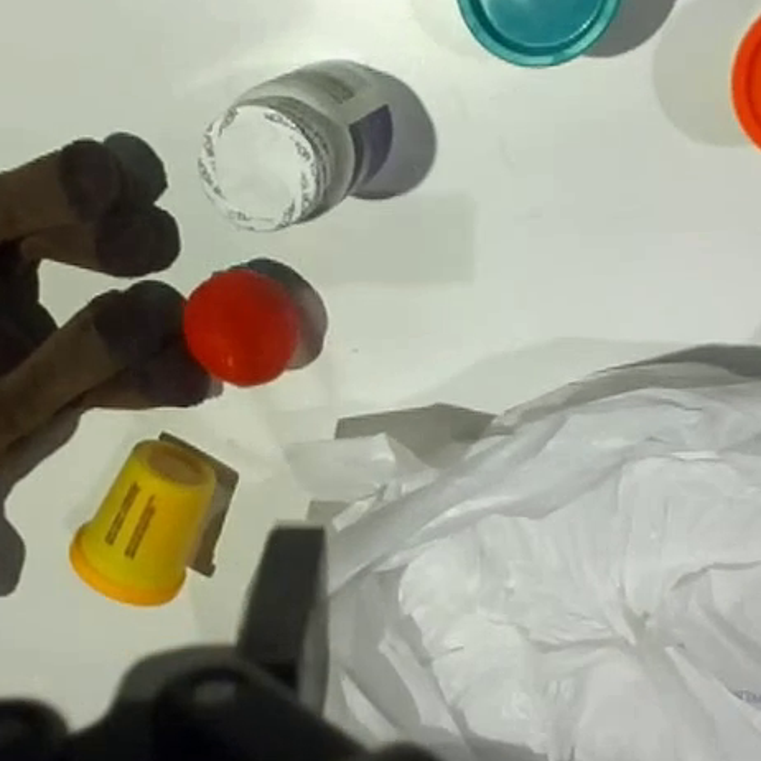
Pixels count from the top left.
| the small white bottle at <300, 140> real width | 43 mm |
